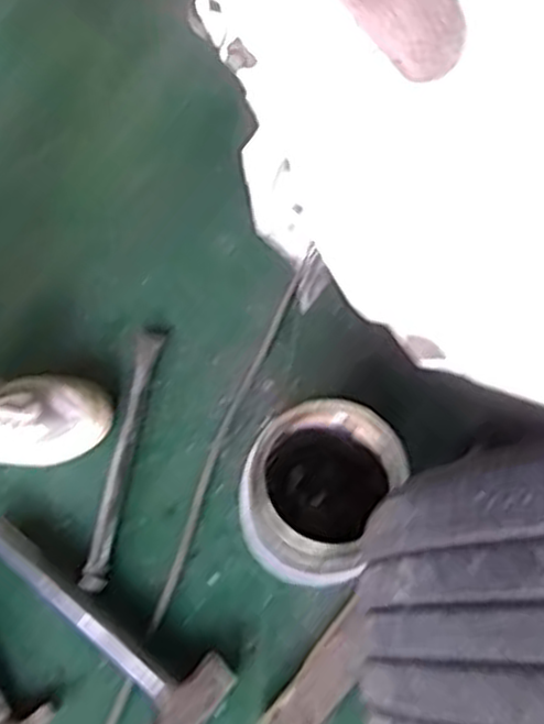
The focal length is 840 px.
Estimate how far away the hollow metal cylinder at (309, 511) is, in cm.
92.5
